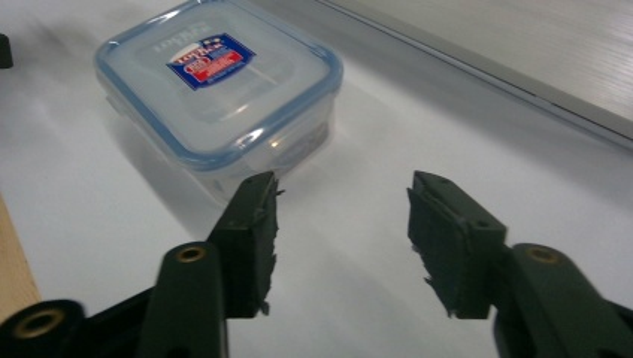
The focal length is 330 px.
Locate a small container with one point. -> (217, 90)
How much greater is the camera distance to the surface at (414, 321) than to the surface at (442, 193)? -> 52 mm farther.
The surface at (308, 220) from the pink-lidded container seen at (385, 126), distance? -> I can't spot any pink-lidded container.
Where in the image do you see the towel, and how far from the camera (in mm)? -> This photo doesn't show any towel.
